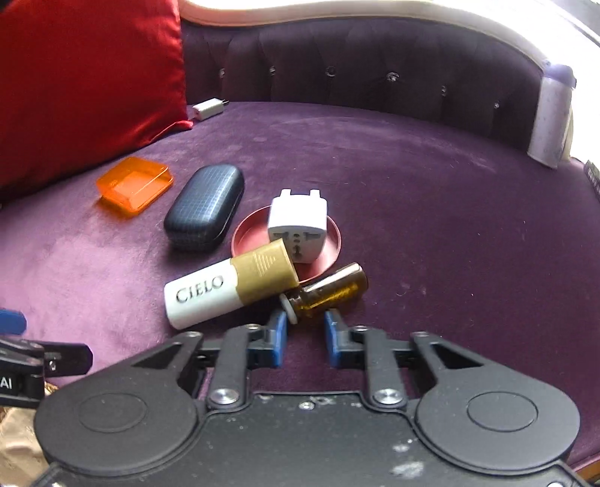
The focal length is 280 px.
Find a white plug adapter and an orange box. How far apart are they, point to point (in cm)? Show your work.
White plug adapter: at (297, 224), depth ≈ 16.5 cm
Orange box: at (134, 189), depth ≈ 24.1 cm
Offset across the image ≈ 17.8 cm
Depth offset = 24.1 − 16.5 = 7.6 cm
Straight-line distance = √(offset across the image² + depth offset²) = √(17.8² + 7.6²) = 19.4 cm
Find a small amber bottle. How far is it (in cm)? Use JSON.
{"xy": [330, 290], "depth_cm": 15.8}
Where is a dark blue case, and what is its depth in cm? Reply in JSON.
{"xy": [204, 206], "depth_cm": 19.3}
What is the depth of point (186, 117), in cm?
35.8
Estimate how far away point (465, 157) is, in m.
0.305
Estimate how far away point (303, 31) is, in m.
0.349
